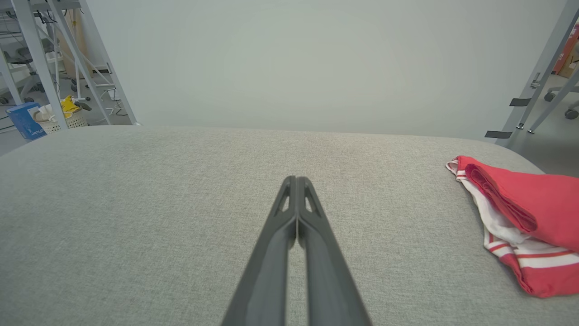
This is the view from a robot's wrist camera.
Estimate depth: the surface at x=367, y=299.
Options: 18.9 cm | 7.1 cm | 11.6 cm
18.9 cm
Estimate depth: the surface at x=216, y=191.
Options: 78.2 cm | 30.1 cm | 48.5 cm
30.1 cm
Estimate depth: the surface at x=206, y=83.
Options: 145.9 cm | 31.7 cm | 68.0 cm
68.0 cm
